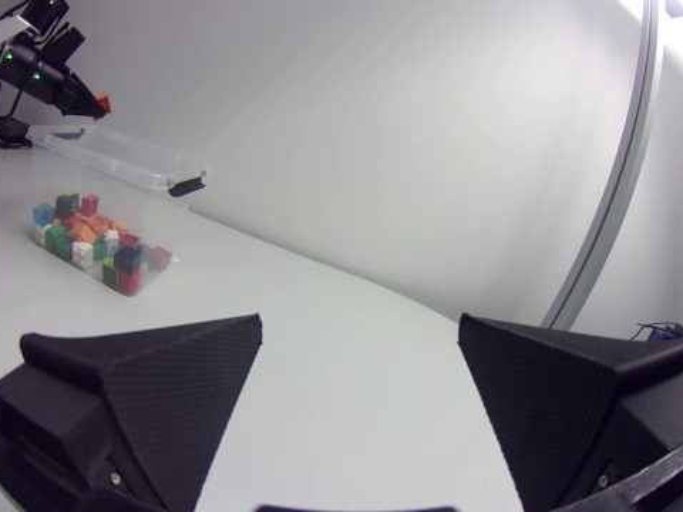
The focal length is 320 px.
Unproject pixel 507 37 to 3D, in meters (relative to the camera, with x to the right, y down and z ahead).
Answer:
(0.419, -0.561, 0.611)

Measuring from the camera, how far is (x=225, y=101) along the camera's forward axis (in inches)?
27.42

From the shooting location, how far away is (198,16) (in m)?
0.620

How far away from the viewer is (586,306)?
2.689 ft

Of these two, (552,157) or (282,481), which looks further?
(552,157)

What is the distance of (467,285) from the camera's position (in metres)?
0.819

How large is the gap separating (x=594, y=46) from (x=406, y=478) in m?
1.130

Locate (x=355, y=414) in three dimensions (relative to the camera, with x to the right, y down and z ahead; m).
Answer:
(0.013, 0.189, 0.353)

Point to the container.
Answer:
(137, 154)

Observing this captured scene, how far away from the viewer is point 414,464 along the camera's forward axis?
29.9 cm

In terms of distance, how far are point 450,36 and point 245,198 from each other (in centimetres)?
65.2

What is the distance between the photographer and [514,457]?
6.3cm

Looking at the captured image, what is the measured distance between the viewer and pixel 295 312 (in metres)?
0.529

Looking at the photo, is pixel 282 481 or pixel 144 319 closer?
pixel 282 481

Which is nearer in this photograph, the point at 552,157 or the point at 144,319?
the point at 144,319

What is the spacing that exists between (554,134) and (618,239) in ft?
1.393

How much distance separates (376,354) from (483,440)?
0.703 ft

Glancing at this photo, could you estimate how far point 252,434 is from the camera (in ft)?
0.898
